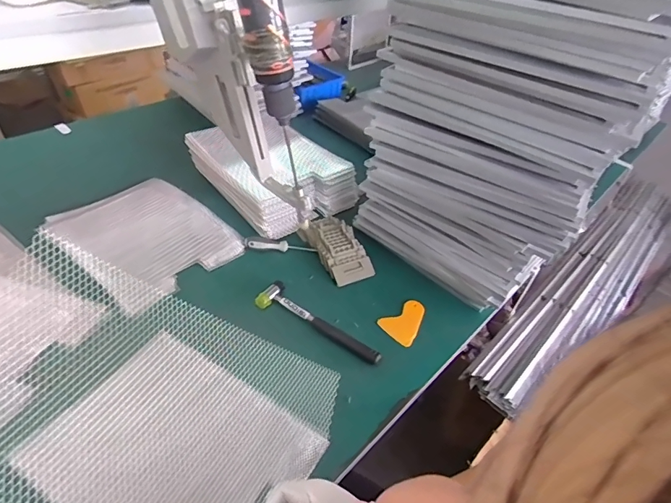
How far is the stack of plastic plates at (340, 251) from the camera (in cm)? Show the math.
Endpoints: (315, 219), (362, 280)
True size: about 15.9 cm
Apparent size = sqrt((362 - 315)^2 + (280 - 219)^2) = 77 px
Focal length: about 420 px
Distance from the camera = focal length * true size / apparent size = 420 * 15.9 / 77 = 86.7 cm
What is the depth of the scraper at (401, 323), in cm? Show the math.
Endpoints: (420, 302), (390, 337)
True size: about 8.5 cm
Apparent size = sqrt((420 - 390)^2 + (337 - 302)^2) = 46 px
Distance from the camera = focal length * true size / apparent size = 420 * 8.5 / 46 = 77.6 cm
